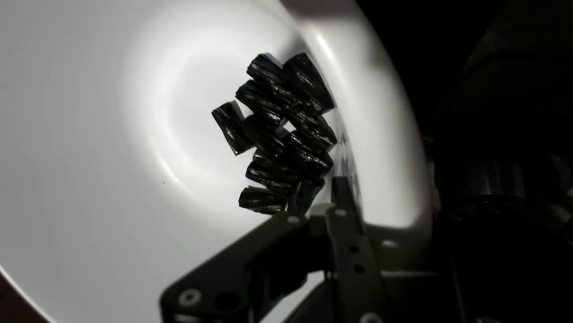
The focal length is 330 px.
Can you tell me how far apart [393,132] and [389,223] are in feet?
0.099

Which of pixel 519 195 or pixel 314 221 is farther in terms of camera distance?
pixel 519 195

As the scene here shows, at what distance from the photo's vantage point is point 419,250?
98 millimetres

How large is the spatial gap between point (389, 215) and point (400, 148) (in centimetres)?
2.2

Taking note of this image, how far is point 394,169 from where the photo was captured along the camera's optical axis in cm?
10.5

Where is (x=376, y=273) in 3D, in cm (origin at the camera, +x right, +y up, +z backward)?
(2.3, -2.9, -8.7)

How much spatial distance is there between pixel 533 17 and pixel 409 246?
428mm

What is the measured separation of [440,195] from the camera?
50.1 cm

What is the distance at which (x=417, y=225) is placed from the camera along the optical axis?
0.107 meters

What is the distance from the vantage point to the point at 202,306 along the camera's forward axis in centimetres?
8.2

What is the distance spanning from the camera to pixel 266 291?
0.106m

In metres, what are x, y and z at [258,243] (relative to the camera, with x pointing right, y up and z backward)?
(-0.010, -0.026, -0.107)

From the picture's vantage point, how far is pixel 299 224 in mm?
118

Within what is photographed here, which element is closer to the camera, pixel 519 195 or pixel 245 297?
pixel 245 297

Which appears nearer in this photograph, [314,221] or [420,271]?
[420,271]

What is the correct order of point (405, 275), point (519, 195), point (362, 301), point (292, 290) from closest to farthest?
point (362, 301), point (405, 275), point (292, 290), point (519, 195)

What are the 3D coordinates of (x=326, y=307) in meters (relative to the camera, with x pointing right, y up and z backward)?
(0.009, -0.037, -0.084)

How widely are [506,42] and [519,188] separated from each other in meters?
0.190

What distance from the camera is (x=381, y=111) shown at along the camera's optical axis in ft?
0.337

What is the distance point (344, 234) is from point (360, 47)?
59mm

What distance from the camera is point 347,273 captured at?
87 mm

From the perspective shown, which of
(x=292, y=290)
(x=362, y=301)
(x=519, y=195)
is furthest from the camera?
(x=519, y=195)
